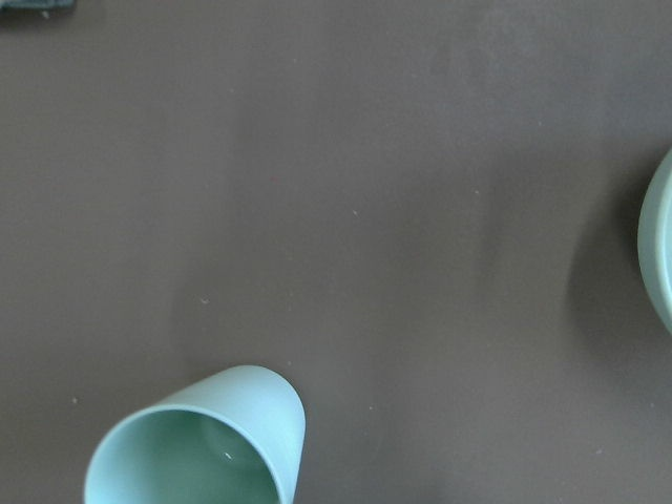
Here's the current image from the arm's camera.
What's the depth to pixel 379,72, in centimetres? It's about 23.5 centimetres away.
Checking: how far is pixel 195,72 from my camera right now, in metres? Around 0.246 metres.
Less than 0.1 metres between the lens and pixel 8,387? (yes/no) no
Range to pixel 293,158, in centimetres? Approximately 24.3 centimetres.
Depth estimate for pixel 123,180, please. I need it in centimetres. Looks like 25.5 centimetres.
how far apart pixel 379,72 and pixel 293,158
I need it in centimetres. My estimate is 5.9 centimetres.
